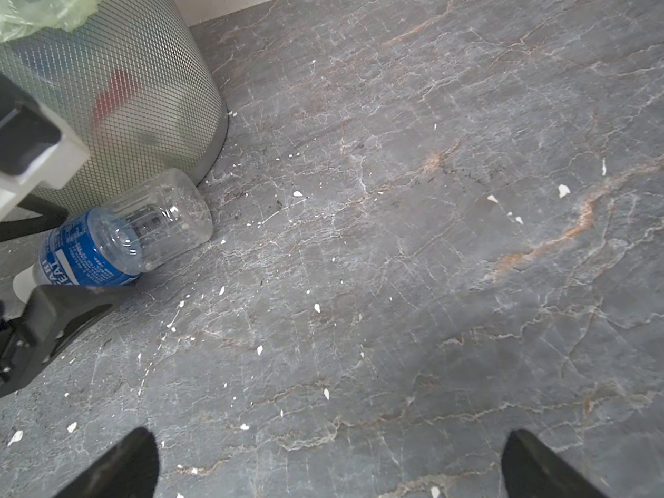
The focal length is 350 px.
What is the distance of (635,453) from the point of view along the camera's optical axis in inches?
7.14

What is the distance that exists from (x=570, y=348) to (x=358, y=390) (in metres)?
0.129

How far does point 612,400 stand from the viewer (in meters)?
0.193

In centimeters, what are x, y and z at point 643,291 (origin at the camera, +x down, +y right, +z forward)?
(2.4, 18.7, 21.2)

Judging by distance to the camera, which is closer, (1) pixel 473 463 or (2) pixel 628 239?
(1) pixel 473 463

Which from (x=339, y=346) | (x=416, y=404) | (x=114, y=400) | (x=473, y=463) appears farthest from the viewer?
(x=114, y=400)

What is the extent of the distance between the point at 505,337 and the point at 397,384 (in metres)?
0.073

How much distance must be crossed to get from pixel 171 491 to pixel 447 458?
0.175 meters

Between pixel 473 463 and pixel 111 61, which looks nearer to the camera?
pixel 473 463

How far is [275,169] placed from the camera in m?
0.340

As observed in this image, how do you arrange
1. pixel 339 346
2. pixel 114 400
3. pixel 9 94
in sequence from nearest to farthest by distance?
pixel 9 94 < pixel 339 346 < pixel 114 400

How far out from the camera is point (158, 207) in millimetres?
273

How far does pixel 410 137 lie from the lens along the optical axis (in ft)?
1.033

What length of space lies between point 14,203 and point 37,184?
0.013 meters

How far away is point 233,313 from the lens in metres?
0.280

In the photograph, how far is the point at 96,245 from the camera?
0.895ft

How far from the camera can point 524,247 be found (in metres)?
0.243

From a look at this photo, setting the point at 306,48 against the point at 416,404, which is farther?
the point at 306,48

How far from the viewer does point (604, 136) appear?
26.5cm

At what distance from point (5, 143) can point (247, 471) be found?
8.24 inches

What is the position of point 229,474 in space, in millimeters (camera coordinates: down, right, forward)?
(134, -65, 228)

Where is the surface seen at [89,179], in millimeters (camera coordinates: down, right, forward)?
(-54, -200, 291)

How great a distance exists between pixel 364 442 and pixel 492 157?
220mm
